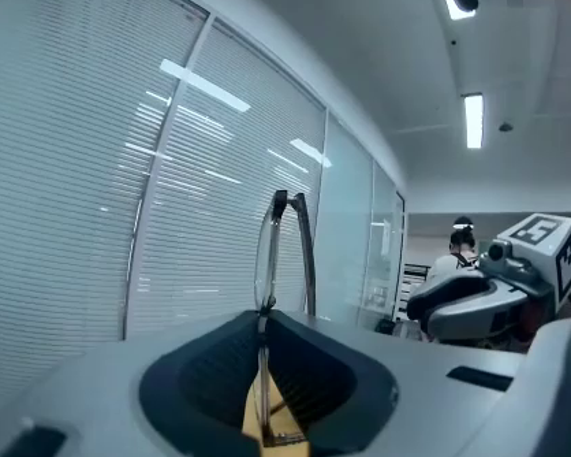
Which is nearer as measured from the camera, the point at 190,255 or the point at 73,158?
the point at 73,158

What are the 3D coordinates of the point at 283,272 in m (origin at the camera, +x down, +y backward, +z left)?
(0.268, -1.236, 0.010)

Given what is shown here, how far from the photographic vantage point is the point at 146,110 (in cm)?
61.2

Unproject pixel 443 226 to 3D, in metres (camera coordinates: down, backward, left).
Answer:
(0.011, -3.988, -3.424)

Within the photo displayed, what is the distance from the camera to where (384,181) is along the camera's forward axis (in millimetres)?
2606

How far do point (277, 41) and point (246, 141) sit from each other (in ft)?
2.759

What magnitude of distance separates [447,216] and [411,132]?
1824mm

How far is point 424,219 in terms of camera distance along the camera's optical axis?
12.491 feet

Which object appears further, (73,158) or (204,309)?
(204,309)

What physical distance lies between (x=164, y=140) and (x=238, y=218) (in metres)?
0.488

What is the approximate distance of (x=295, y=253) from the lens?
51.43 inches

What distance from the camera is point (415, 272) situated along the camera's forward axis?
3809 millimetres

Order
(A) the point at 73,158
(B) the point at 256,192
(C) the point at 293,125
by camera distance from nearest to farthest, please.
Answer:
1. (A) the point at 73,158
2. (B) the point at 256,192
3. (C) the point at 293,125

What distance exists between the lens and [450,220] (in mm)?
3629

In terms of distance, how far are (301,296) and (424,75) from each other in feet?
9.281

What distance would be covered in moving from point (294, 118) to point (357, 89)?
53.05 inches

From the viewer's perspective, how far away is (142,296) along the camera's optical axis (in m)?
0.672

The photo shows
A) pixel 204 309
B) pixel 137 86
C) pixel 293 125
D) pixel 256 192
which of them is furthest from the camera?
pixel 293 125

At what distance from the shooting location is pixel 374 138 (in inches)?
91.15

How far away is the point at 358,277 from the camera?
2.086 m

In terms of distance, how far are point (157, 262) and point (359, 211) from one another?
1813 mm

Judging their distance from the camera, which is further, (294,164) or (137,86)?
(294,164)

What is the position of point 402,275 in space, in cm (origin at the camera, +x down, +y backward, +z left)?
(88.0, -357.4, -214.3)
